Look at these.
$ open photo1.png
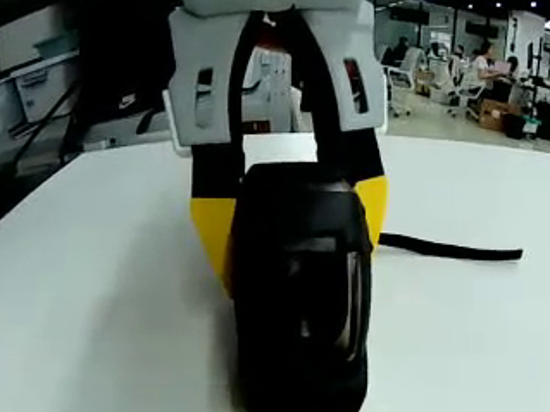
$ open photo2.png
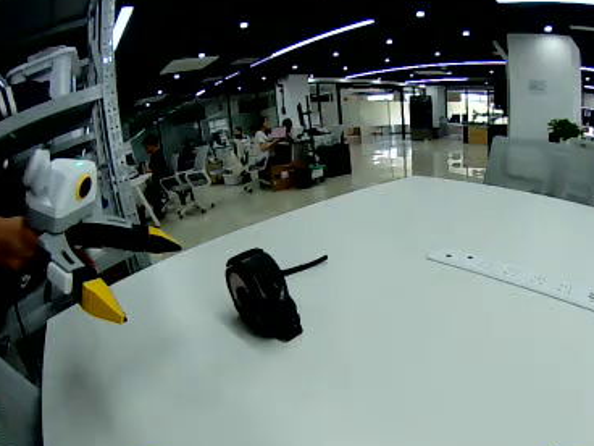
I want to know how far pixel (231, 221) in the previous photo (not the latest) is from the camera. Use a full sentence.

Pixel (231, 221) in the previous photo (not the latest) sits 5.7 inches from the camera.

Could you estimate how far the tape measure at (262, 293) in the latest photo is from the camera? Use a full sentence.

From where the picture was taken, the tape measure at (262, 293) in the latest photo is about 13.9 inches away.

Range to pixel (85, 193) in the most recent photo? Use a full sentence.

The camera depth at pixel (85, 193) in the most recent photo is 12.2 inches.

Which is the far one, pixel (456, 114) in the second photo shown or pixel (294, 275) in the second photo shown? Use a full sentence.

From the camera's viewpoint, the farther of pixel (456, 114) in the second photo shown and pixel (294, 275) in the second photo shown is pixel (456, 114) in the second photo shown.

